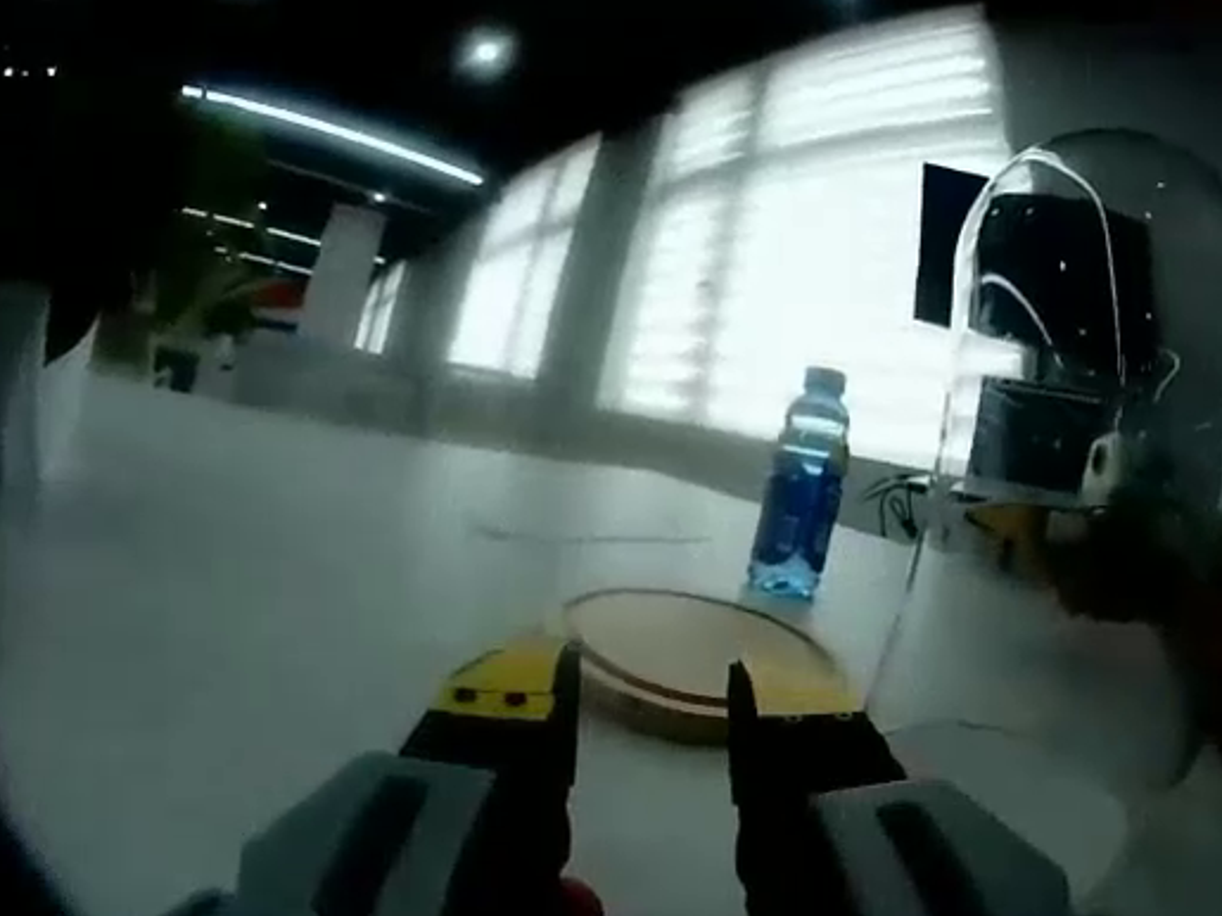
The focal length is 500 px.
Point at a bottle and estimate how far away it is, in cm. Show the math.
Position in the image: (800, 492)
Edges: (769, 474), (844, 490)
Size in the image = sqrt((844 - 769)^2 + (490 - 474)^2) = 77 px
True size: about 7.1 cm
Distance from the camera = focal length * true size / size in the image = 500 * 7.1 / 77 = 46.1 cm
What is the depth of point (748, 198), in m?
1.945
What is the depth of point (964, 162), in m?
1.250
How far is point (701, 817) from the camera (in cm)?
13.7
